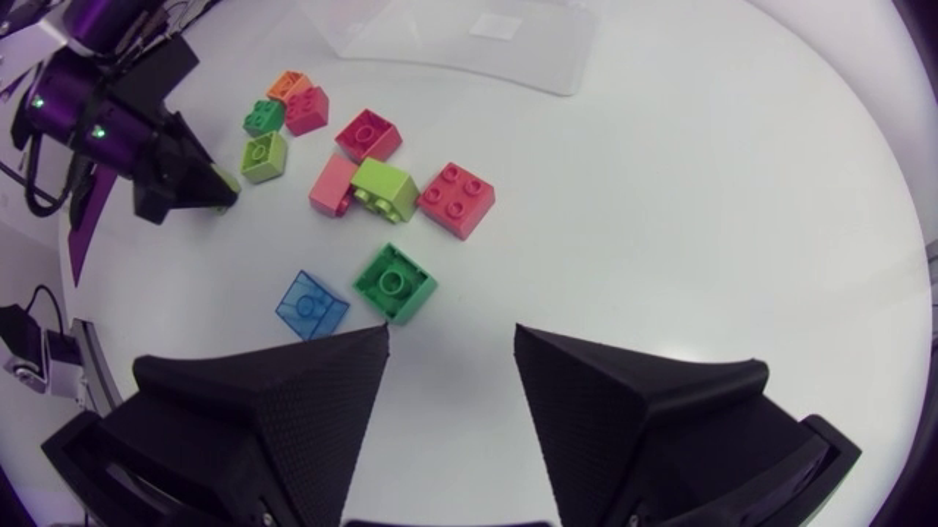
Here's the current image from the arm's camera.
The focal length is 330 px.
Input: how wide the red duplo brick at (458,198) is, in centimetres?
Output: 3.6cm
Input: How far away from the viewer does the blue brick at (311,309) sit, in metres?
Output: 0.173m
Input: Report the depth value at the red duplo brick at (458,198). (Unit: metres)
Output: 0.182m
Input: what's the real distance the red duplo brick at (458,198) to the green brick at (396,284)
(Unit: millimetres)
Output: 58mm
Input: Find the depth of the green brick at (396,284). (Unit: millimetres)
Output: 177mm
